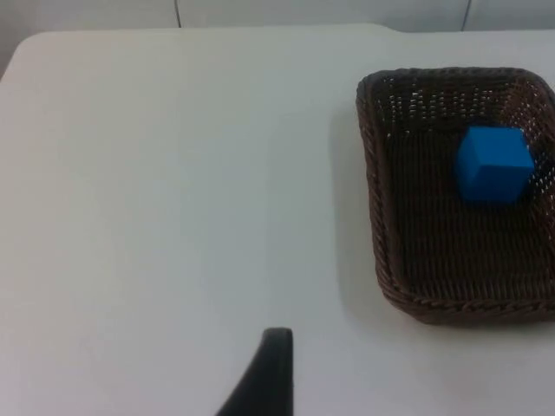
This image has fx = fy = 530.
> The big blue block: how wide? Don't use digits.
seven centimetres
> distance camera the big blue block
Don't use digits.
forty-seven centimetres
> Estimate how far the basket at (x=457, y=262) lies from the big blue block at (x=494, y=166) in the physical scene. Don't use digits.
nine centimetres
